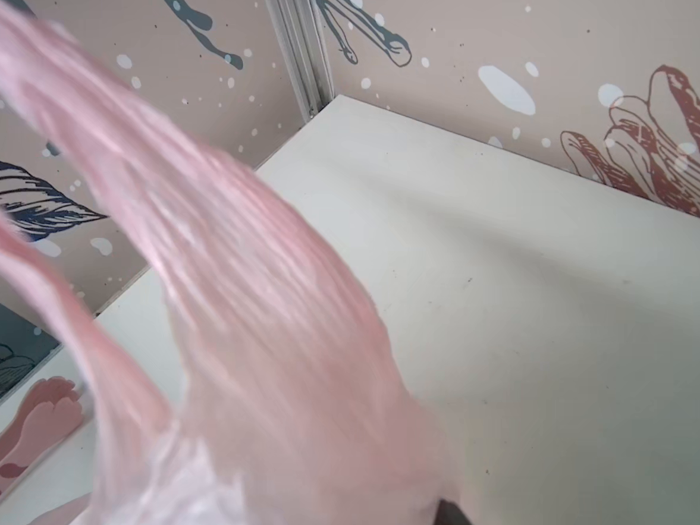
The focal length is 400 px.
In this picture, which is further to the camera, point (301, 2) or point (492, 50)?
point (301, 2)

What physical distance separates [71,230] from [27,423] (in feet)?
0.68

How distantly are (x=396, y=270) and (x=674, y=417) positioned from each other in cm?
21.7

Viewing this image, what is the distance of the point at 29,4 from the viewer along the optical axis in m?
0.35

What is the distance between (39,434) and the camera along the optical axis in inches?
12.70

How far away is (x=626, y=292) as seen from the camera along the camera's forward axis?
1.042 feet

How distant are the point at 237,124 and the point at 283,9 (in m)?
0.14

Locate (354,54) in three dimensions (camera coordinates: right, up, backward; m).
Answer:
(0.004, 0.238, -0.517)

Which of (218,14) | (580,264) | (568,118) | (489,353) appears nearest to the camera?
(489,353)

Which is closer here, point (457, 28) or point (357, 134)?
point (457, 28)

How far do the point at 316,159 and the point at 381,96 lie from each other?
121 mm

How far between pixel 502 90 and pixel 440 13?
0.300ft

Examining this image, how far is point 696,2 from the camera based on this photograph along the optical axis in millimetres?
285

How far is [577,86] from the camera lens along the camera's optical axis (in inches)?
14.34

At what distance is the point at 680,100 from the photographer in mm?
321

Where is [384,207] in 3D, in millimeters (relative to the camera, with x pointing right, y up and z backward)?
(34, 51, -422)

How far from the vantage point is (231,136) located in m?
0.54

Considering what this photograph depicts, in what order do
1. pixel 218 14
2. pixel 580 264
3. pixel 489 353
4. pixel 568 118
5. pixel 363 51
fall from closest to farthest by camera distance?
pixel 489 353 → pixel 580 264 → pixel 568 118 → pixel 218 14 → pixel 363 51

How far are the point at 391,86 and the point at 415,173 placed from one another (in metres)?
0.13

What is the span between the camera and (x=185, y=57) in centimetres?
45.9

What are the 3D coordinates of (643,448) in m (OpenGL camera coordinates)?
(0.185, -0.111, -0.255)

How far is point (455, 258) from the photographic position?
36.7 centimetres
